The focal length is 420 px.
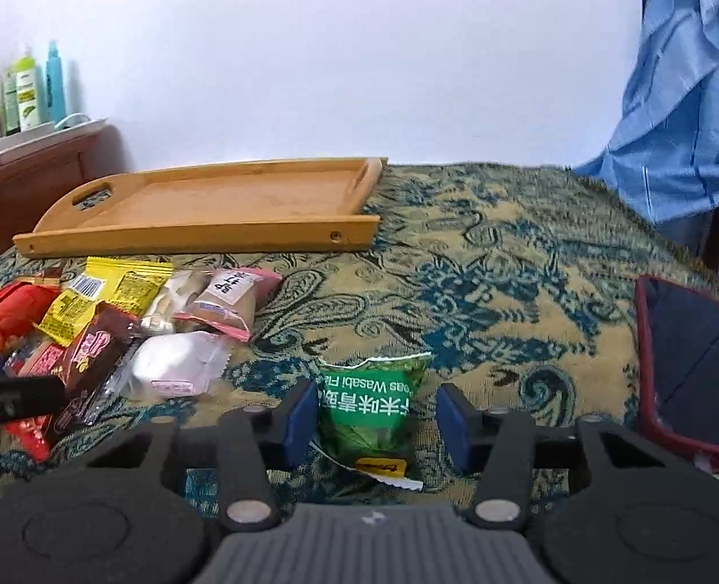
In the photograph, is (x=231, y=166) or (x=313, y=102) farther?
(x=313, y=102)

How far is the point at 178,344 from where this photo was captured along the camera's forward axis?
0.199 meters

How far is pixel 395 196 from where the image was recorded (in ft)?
1.453

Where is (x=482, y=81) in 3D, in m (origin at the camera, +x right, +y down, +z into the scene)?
(0.204, -0.355, 0.635)

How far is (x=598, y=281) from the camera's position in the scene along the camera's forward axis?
0.275 meters

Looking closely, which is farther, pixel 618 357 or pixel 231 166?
pixel 231 166

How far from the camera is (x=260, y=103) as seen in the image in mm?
684

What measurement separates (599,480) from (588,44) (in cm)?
78.1

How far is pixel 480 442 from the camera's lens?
86 mm

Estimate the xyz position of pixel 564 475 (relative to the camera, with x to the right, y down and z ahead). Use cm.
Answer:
(7.9, 7.1, 14.1)

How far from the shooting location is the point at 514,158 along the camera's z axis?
0.692 m

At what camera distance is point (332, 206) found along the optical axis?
1.296 feet

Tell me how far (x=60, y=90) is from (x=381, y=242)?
0.778 meters

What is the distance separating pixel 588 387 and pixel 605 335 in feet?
0.169

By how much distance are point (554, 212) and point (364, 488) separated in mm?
364

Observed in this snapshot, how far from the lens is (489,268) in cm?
29.3

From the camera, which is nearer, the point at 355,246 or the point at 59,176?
the point at 355,246
